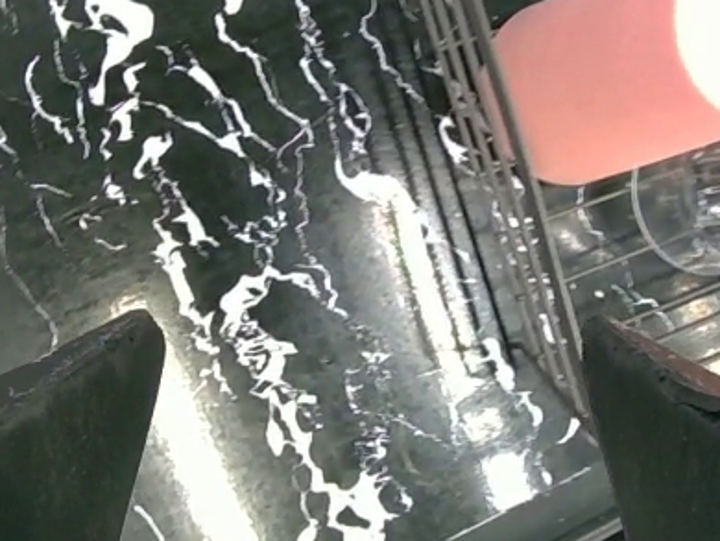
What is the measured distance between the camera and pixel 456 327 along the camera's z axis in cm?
35.5

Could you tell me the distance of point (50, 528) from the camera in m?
0.101

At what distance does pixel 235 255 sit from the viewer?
0.336 metres

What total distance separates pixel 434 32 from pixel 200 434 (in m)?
0.213

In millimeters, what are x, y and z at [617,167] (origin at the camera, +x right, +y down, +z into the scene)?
(105, -42, 288)

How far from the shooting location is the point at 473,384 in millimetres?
358

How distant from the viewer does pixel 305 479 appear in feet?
1.135

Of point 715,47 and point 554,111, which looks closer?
point 715,47

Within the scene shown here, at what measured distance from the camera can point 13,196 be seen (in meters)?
0.320

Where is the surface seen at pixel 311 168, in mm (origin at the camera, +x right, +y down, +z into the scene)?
(-23, -48, 340)

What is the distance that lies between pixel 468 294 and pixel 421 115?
9.1 cm

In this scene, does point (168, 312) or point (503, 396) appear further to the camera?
point (503, 396)

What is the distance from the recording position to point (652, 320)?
0.373 meters

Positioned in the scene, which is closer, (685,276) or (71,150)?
(71,150)

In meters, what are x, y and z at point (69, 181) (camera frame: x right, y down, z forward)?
(-0.130, -0.040, 0.323)

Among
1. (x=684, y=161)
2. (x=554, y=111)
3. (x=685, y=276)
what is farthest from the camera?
(x=685, y=276)

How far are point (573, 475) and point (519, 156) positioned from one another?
0.202 meters

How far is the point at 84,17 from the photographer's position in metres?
0.321

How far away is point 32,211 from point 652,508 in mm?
289

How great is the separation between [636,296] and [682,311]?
1.11 inches

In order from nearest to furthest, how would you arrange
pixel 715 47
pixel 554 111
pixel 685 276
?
pixel 715 47, pixel 554 111, pixel 685 276

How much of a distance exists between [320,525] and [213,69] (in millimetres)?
220

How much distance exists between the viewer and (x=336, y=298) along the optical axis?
0.345 m
